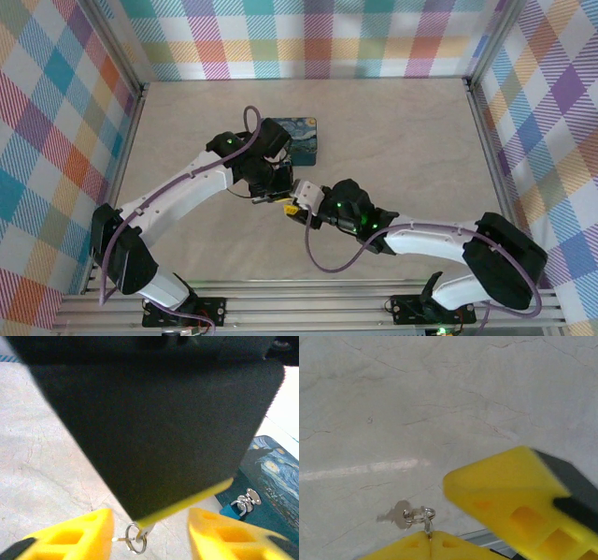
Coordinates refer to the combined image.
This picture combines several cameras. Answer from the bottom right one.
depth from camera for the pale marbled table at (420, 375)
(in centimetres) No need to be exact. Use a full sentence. Seen from the camera, the pale marbled table at (420, 375) lies at a depth of 23 centimetres.
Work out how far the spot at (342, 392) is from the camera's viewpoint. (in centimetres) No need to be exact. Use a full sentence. The spot at (342, 392) has a depth from the camera of 21 centimetres.
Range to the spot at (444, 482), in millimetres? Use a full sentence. In camera coordinates, the spot at (444, 482) has a depth of 88 millimetres.
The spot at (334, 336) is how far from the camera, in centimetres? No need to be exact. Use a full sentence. From where the picture was taken, the spot at (334, 336) is about 19 centimetres away.
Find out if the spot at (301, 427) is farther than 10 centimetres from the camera Yes
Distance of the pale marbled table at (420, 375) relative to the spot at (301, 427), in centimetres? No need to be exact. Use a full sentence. The segment joining the spot at (301, 427) and the pale marbled table at (420, 375) has a length of 12 centimetres.
